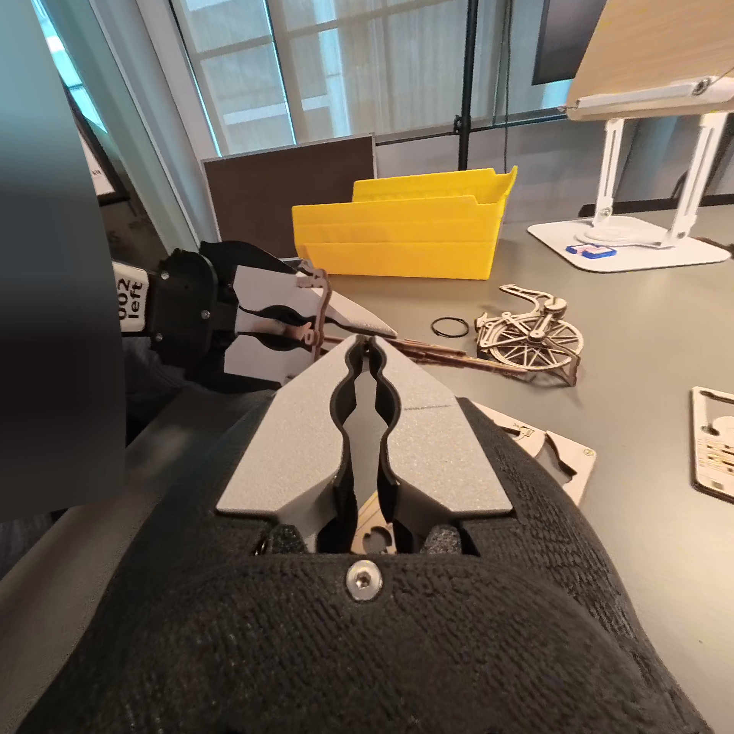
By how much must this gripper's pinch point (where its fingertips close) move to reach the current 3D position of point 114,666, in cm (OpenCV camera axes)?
(-3.4, 5.4, -11.2)

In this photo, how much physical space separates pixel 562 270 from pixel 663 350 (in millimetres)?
182

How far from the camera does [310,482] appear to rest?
7.0cm

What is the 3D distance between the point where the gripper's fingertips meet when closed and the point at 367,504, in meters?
0.094

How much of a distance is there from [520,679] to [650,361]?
0.291 meters

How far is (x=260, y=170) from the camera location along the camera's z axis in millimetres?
2561

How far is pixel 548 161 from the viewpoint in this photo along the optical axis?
2.198m

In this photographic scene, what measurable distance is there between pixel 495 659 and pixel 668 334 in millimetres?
339

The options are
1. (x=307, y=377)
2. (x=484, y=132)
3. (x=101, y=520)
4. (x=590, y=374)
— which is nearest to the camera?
(x=307, y=377)

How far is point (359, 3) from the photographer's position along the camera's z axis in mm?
1990

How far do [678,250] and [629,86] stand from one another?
209 millimetres

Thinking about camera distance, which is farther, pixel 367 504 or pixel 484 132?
pixel 484 132

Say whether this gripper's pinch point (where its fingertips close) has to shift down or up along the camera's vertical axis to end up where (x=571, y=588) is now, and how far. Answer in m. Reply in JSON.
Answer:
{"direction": "down", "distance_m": 0.051}

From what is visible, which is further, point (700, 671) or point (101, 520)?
point (101, 520)

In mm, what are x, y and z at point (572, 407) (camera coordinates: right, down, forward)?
(145, 29, 217)

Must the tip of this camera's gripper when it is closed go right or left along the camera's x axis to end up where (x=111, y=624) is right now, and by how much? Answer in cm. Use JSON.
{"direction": "left", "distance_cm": 4.0}

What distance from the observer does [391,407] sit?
0.098 metres

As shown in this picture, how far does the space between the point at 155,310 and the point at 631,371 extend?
0.344 metres

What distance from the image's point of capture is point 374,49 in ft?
6.899

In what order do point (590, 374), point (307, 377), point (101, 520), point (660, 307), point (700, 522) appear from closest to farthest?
point (307, 377)
point (700, 522)
point (101, 520)
point (590, 374)
point (660, 307)

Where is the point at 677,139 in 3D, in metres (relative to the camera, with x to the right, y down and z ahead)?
(1.804, -1.321, 1.791)

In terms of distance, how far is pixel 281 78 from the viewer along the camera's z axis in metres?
2.309

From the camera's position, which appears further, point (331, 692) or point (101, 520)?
point (101, 520)

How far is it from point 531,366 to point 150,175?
128.23 inches

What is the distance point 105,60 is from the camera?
6.847ft

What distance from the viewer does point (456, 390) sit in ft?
0.806

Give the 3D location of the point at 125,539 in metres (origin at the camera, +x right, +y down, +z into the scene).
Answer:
(-0.141, 0.101, 0.180)
